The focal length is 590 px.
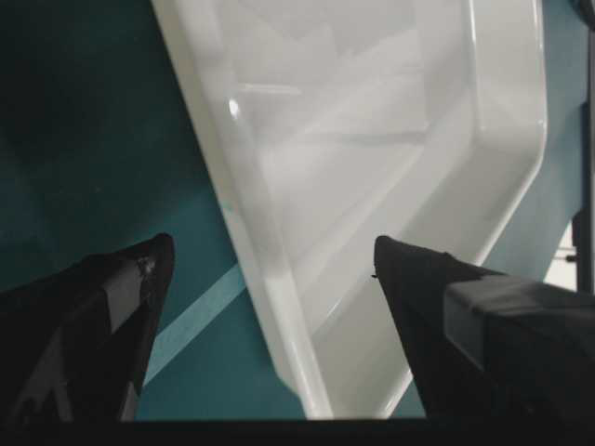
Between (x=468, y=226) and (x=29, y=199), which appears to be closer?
(x=29, y=199)

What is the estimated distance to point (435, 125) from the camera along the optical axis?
31.3 cm

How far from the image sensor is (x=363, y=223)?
10.34 inches

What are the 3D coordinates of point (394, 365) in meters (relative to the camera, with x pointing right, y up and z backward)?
(0.045, -0.060, -0.244)

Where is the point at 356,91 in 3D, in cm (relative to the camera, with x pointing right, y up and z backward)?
(2.9, 5.3, -24.6)

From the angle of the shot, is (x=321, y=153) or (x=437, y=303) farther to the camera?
(x=321, y=153)

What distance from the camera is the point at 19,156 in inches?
5.33

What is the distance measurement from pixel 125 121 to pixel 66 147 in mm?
19

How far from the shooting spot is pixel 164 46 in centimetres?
16.5

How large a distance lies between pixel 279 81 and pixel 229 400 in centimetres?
11.2

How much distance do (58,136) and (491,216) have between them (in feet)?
0.79

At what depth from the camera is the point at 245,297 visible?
206 millimetres

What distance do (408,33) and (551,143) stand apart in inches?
11.19

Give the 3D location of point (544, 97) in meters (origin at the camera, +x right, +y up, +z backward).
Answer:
(0.152, 0.072, -0.348)

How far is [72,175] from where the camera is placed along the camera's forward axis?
147mm

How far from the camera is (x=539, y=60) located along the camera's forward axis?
33.9 cm

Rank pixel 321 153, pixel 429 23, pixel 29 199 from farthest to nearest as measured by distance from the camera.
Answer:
1. pixel 429 23
2. pixel 321 153
3. pixel 29 199

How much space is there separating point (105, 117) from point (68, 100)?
0.037 ft

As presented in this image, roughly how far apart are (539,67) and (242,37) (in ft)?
0.73

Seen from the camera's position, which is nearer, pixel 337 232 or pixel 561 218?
pixel 337 232

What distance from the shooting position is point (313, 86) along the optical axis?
0.22m

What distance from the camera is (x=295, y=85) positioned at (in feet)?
0.70

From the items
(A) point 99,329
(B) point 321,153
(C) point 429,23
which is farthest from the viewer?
(C) point 429,23
